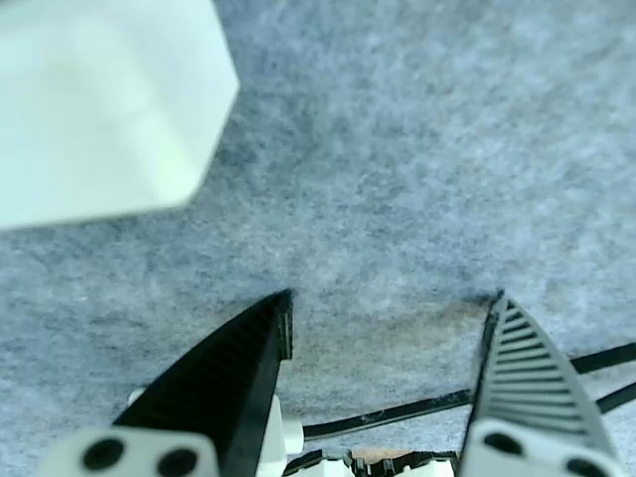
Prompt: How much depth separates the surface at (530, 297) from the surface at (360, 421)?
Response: ~5.3 centimeters.

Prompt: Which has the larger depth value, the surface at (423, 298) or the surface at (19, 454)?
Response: The surface at (19, 454).

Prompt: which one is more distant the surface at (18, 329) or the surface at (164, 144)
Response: The surface at (18, 329).

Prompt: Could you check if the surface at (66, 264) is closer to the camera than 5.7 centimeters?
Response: No.

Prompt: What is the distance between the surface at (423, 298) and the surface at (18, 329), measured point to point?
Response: ~10.9 centimeters.

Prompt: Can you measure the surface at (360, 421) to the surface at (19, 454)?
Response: ~14.4 centimeters.

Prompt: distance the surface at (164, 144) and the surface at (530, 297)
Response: ~10.9 centimeters.

